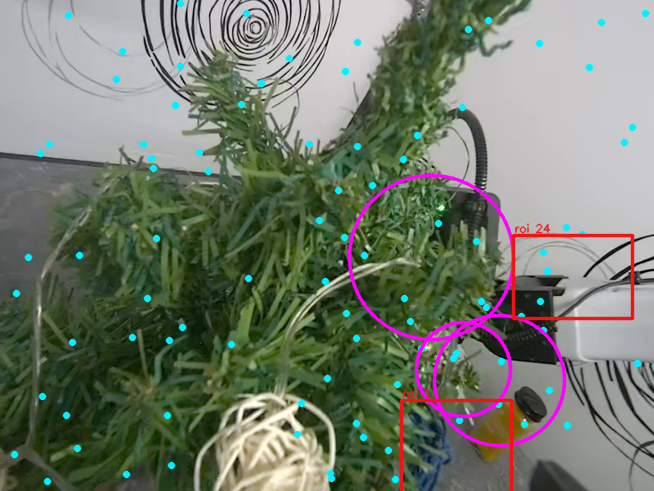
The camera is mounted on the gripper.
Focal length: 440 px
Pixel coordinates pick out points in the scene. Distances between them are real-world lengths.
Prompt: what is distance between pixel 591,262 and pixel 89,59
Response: around 759 millimetres

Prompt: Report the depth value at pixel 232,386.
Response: around 127 millimetres

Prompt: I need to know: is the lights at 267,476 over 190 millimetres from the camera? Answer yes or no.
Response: no

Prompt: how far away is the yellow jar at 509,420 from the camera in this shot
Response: around 594 millimetres

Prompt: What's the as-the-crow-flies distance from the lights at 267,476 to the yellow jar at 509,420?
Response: around 573 millimetres

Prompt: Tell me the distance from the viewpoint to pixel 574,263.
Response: around 681 millimetres

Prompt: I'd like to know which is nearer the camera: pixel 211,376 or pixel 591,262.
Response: pixel 211,376

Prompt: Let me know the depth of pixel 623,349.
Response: around 330 millimetres

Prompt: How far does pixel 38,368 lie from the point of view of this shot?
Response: around 160 millimetres

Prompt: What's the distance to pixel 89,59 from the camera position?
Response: around 579 millimetres

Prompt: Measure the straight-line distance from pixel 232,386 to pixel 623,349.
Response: around 324 millimetres

